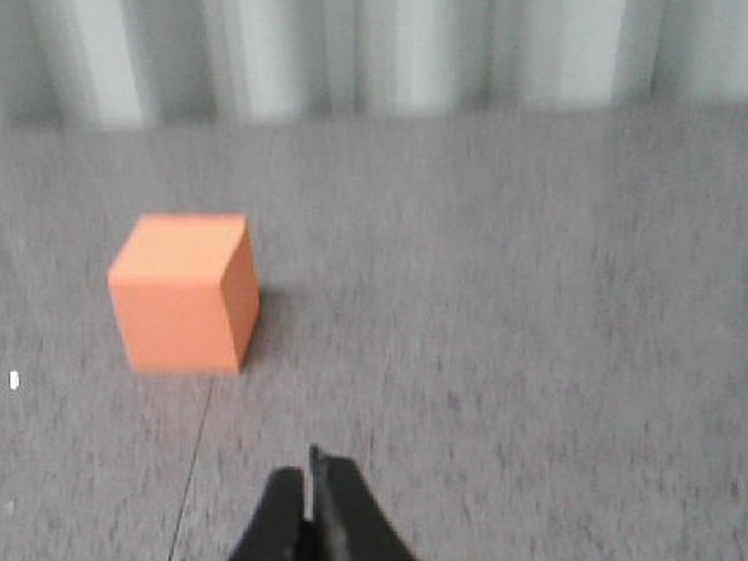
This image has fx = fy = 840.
### Should the jaws be shifted right to match up with the orange cube?
No.

### At what distance from the camera does the orange cube appear? (in cm)
42 cm.

